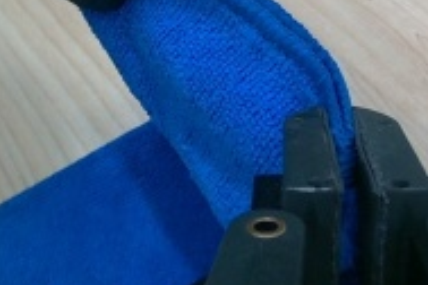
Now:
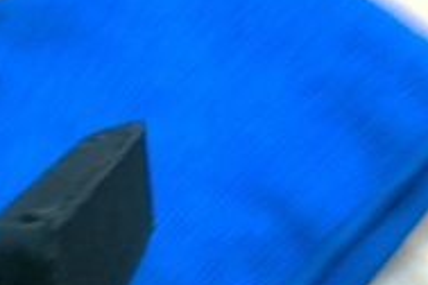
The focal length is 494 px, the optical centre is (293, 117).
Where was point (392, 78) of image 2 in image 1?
out of view
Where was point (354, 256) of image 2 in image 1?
out of view
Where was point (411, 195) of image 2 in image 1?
out of view
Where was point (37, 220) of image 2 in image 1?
on the gripper
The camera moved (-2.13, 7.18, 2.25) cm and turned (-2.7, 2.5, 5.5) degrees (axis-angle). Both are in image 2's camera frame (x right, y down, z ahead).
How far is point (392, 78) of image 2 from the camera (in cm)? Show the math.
Same point in image 1: out of view, so can't triangulate
Depth by eye ~ 14.8 cm
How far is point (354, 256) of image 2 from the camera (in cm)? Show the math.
Same point in image 1: out of view, so can't triangulate
Depth by eye ~ 13.2 cm
